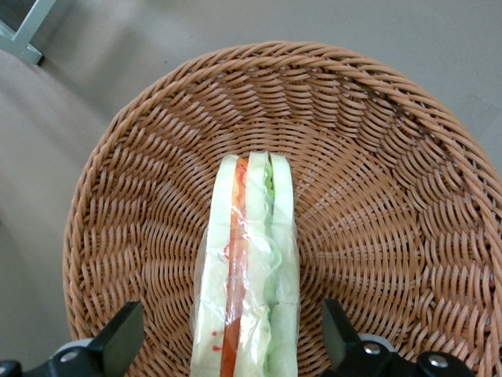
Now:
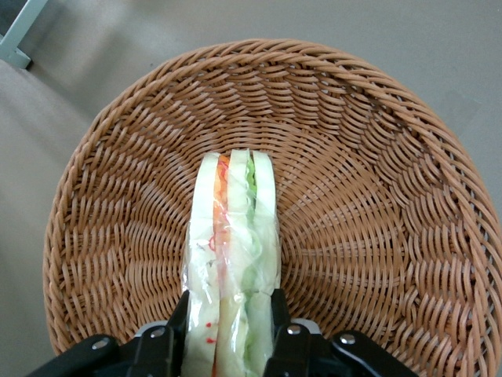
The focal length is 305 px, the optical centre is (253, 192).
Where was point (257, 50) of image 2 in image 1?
[279, 53]
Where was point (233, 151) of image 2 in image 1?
[251, 154]
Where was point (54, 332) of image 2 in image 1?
[75, 330]
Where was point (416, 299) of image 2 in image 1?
[431, 302]
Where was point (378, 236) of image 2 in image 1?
[395, 240]
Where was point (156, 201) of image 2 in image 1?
[172, 201]
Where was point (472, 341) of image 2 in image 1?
[490, 347]
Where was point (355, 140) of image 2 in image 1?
[374, 143]
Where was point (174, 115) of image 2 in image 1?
[191, 115]
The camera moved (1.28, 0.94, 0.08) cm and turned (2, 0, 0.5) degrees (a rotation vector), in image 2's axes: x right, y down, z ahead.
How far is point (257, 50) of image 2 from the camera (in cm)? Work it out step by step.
In image 1: (279, 53)
Lens distortion: small
Without the rotation = (279, 53) rotated by (-2, 0, -0.5) degrees = (277, 65)
Parallax in x = 277 - 257 = 20 px
Pixels from centre = 277 - 253 = 24 px
Depth = (focal length * move right - pixels from centre * move ahead) / parallax = (305 * 1.28 - 24 * 0.08) / 20 = (390.4 - 1.92) / 20 = 388.48 / 20 = 19.4 cm
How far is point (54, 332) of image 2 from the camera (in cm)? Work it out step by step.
In image 1: (75, 330)
Lens distortion: small
Without the rotation = (75, 330) rotated by (-2, 0, -0.5) degrees = (73, 345)
Parallax in x = 73 - 54 = 19 px
Pixels from centre = 73 - 253 = -180 px
Depth = (focal length * move right - pixels from centre * move ahead) / parallax = (305 * 1.28 - (-180) * 0.08) / 19 = (390.4 - (-14.4)) / 19 = 404.8 / 19 = 21.3 cm
